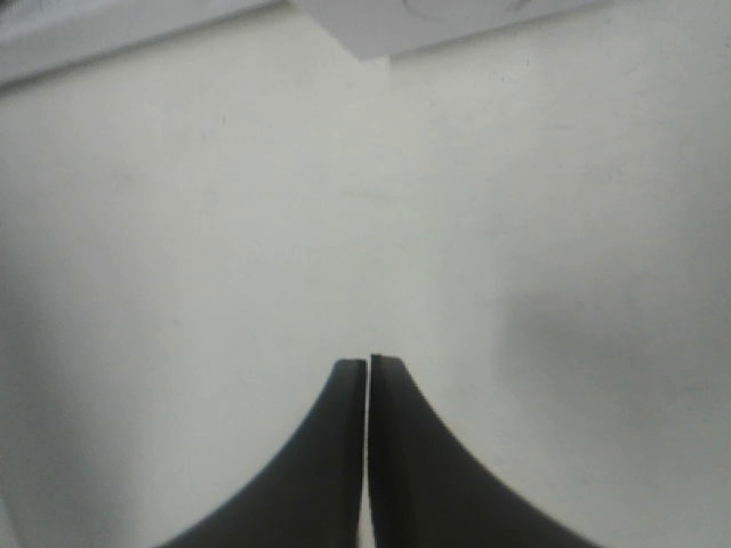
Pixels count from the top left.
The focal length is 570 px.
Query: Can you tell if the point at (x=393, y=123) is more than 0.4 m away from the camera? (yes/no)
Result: no
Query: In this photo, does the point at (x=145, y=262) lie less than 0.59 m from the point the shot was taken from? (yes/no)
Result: yes
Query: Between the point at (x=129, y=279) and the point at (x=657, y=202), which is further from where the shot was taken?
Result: The point at (x=129, y=279) is further.
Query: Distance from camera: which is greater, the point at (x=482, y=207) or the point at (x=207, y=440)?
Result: The point at (x=207, y=440) is the more distant one.
